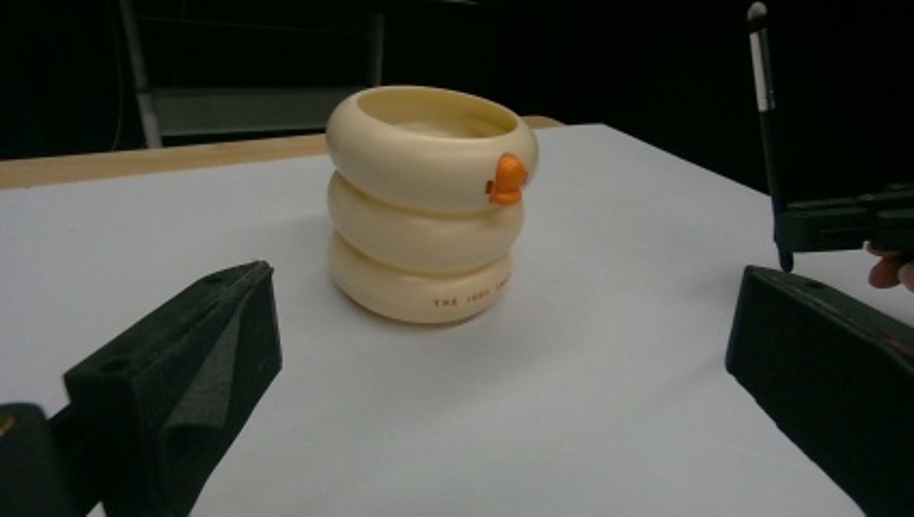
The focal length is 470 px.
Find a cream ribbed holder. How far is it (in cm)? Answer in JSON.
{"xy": [432, 149], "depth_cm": 19.2}
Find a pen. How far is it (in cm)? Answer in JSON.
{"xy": [766, 106], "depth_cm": 24.6}
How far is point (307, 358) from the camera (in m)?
0.21
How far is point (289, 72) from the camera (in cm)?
161.2
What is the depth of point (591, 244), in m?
0.35
